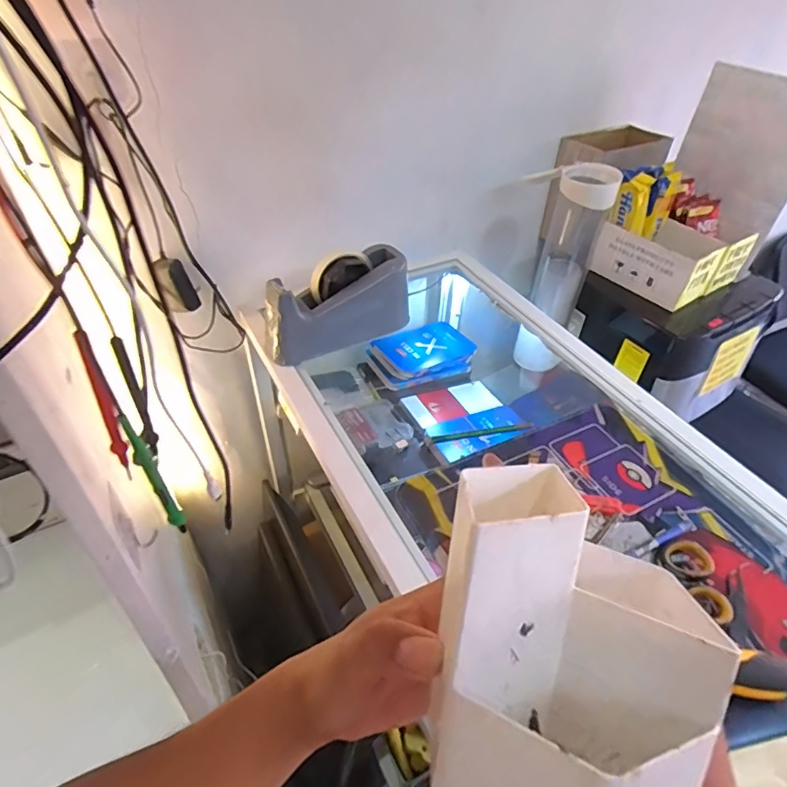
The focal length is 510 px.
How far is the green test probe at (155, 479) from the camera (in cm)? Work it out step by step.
Endpoints: (118, 415), (185, 531)
Actual span ~ 9.8 cm
Apparent span = sqrt((185 - 118)**2 + (531 - 415)**2) = 134 px
Distance from the camera = focal length * actual span / apparent span = 510 * 9.8 / 134 = 37.3 cm
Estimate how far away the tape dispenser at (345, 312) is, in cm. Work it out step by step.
Endpoints: (265, 328), (407, 281)
Actual span ~ 20.4 cm
Apparent span = sqrt((407 - 265)**2 + (328 - 281)**2) = 150 px
Distance from the camera = focal length * actual span / apparent span = 510 * 20.4 / 150 = 69.4 cm
